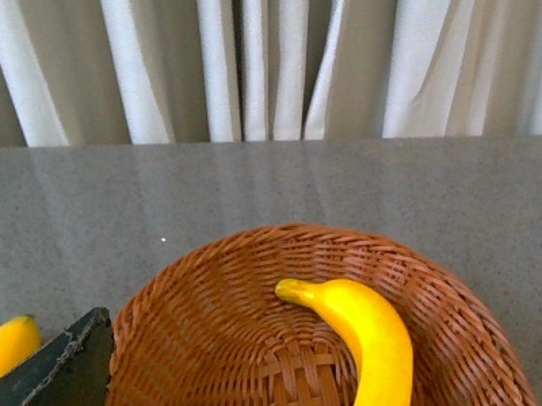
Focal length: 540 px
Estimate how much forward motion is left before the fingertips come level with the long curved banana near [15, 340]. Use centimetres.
18.8
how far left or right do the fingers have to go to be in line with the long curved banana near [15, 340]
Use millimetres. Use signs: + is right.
-193
